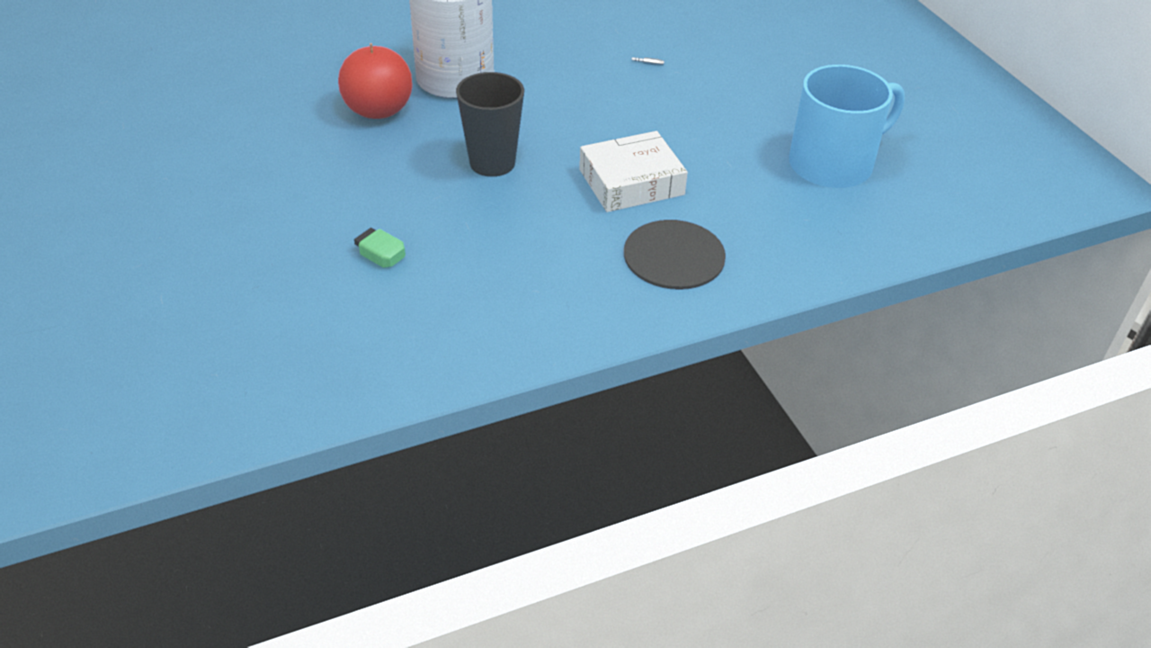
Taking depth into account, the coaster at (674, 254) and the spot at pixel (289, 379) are 360 mm apart.
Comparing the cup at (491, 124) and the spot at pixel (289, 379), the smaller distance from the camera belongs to the spot at pixel (289, 379).
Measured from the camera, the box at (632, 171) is 1057 mm away.
